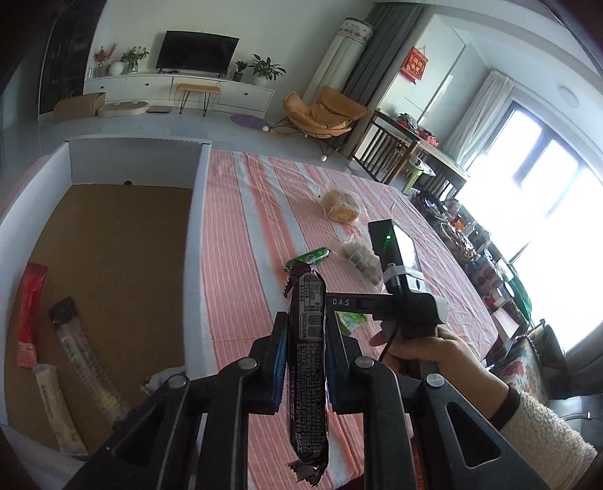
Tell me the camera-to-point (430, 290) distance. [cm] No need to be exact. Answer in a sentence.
The z-distance from the camera to point (430, 290) is 51 cm.
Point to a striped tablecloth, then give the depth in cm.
(244, 264), 34 cm
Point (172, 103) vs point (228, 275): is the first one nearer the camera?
no
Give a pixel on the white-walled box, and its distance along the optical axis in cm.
(196, 225), 22 cm
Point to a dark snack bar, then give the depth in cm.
(309, 362), 9 cm
